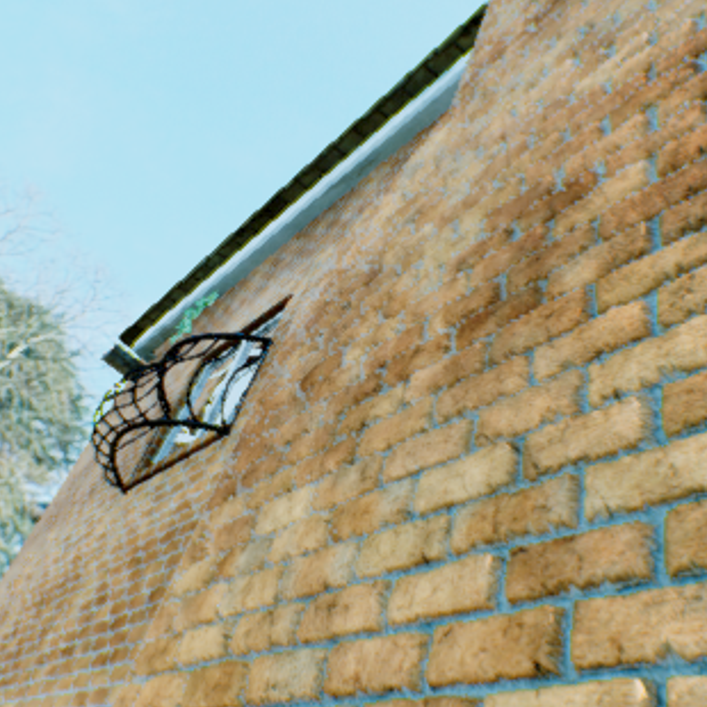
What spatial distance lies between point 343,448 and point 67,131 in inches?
2989

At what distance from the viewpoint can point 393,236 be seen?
125 inches

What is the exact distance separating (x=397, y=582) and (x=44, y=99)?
75.7m

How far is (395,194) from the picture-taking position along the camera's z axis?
11.8 ft

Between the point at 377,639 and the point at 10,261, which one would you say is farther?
the point at 10,261

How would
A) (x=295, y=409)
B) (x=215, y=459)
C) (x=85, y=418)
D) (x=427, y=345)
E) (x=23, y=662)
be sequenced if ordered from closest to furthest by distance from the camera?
(x=427, y=345)
(x=295, y=409)
(x=215, y=459)
(x=23, y=662)
(x=85, y=418)

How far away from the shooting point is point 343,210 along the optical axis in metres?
7.89

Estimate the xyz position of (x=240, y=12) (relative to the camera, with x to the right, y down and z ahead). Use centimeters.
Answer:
(-1102, -3298, 6963)

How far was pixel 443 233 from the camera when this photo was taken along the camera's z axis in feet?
8.91

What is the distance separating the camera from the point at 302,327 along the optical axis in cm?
361

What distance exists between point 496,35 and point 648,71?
1875 mm

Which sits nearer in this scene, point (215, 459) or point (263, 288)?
point (215, 459)

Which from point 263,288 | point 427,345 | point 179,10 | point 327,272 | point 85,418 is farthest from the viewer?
point 85,418

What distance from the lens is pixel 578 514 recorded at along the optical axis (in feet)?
4.48

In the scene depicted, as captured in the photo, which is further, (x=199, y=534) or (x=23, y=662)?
(x=23, y=662)

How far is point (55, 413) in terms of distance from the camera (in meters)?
74.5

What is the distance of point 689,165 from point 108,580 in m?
5.67

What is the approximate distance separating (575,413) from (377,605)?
0.59m

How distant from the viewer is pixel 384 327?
2.56 metres

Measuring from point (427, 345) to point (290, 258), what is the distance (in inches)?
250

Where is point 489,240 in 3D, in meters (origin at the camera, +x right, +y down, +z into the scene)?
(0.43, -0.36, 2.35)

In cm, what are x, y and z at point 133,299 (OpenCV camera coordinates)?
(-2362, -577, 7658)

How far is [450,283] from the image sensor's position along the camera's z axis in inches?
93.0
